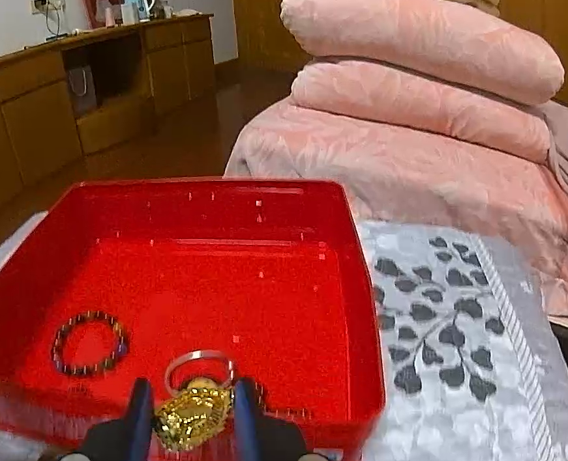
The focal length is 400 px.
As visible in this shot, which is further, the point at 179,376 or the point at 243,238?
the point at 243,238

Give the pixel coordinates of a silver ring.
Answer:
(199, 365)

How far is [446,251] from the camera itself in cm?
37.9

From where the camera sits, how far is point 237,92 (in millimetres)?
2882

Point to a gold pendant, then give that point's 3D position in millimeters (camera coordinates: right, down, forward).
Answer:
(193, 412), at (-26, 54, 108)

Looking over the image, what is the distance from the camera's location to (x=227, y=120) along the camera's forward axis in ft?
7.556

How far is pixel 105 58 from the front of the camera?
1.947m

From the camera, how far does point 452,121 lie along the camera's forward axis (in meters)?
0.810

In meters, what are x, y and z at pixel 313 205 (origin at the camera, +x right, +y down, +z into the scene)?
(0.027, -0.022, 0.352)

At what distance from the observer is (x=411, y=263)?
36.0cm

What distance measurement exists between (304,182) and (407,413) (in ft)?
0.656

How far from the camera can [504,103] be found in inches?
30.41

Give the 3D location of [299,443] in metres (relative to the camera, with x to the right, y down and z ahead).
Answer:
(0.006, 0.050, 0.086)

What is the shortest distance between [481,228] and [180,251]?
0.553 m

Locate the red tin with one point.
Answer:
(362, 336)

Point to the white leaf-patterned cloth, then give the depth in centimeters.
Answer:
(486, 388), 24.3 centimeters

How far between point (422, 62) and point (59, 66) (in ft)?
4.907

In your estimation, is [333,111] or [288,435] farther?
[333,111]

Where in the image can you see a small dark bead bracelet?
(90, 350)

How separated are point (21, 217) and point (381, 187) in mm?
1351

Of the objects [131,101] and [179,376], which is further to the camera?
[131,101]

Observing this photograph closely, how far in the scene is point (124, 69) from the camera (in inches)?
80.93
